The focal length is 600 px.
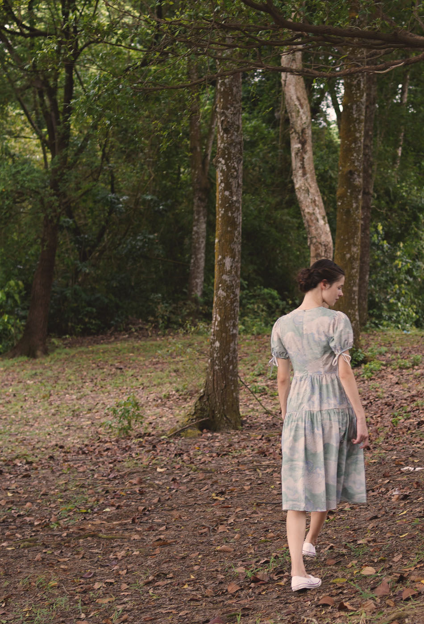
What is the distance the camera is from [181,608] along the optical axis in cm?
392

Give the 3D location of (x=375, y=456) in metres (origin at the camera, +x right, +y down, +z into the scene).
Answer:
(1.78, 1.57, 6.54)

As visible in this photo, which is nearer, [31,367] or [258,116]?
[31,367]

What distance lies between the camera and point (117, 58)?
7594 millimetres

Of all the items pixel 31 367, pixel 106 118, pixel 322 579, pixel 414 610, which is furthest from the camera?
pixel 31 367

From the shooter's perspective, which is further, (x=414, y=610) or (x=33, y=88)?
(x=33, y=88)

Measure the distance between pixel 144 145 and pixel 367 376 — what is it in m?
10.2

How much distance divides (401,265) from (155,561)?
53.8ft

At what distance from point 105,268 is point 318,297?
1726 centimetres

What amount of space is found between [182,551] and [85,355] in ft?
39.6

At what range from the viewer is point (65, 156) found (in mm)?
15836

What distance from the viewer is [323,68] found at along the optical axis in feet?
21.3

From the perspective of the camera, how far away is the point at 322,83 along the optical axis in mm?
5602

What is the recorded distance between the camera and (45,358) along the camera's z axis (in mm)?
16625

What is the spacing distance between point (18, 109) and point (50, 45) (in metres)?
13.6

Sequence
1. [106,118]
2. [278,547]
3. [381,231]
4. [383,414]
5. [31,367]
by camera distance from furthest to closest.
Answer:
1. [381,231]
2. [31,367]
3. [383,414]
4. [106,118]
5. [278,547]

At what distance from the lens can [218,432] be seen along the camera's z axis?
8.30 m

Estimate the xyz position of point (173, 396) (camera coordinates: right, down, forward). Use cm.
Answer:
(-72, 161, 1133)

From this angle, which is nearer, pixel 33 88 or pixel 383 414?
pixel 383 414

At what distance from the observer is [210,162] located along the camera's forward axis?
19.8 meters

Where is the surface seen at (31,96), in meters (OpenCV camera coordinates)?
(-5.05, -6.04, 16.78)

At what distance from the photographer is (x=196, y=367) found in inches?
468

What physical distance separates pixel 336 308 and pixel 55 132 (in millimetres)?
9635
